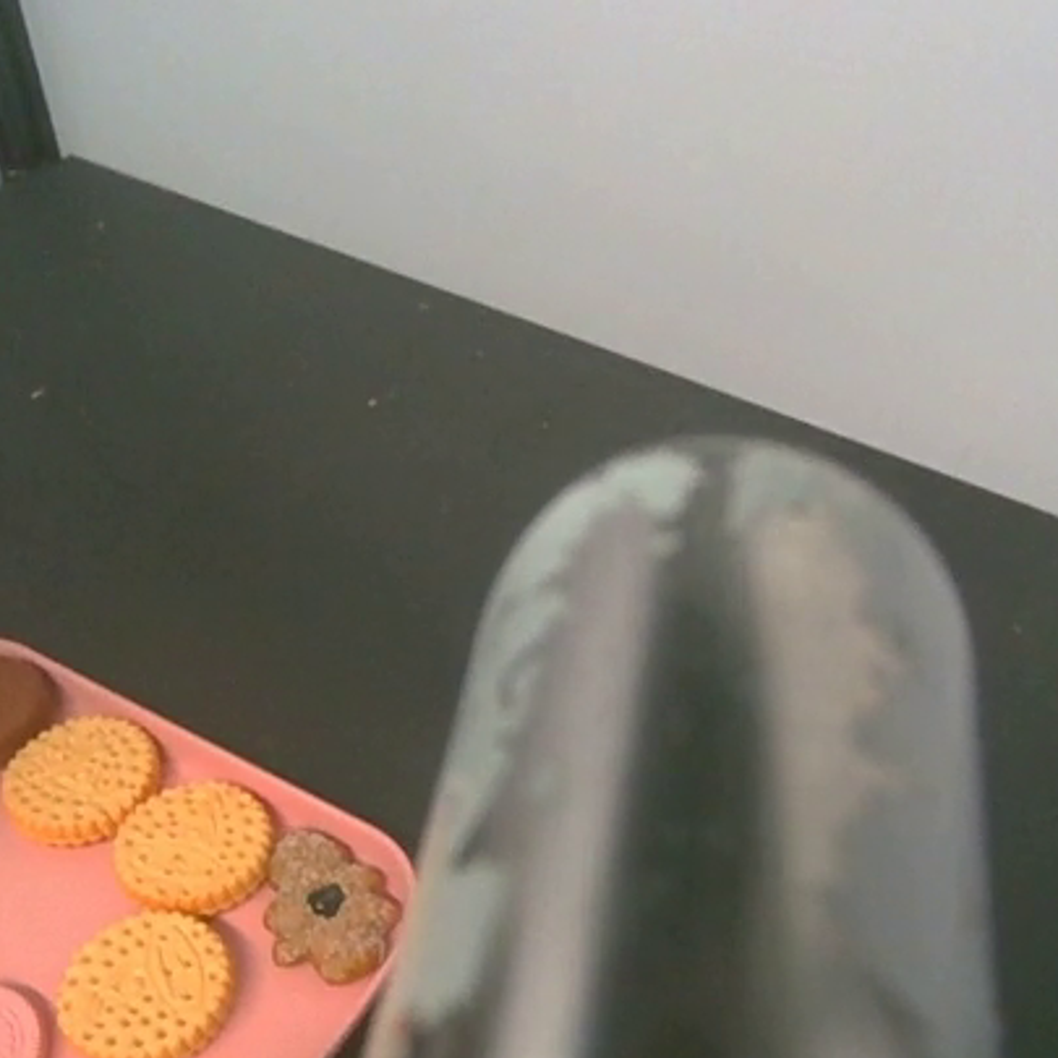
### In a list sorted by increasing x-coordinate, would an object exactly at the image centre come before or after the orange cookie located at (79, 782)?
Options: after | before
after

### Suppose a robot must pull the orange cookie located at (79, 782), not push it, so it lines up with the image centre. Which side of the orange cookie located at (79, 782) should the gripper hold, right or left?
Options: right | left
right

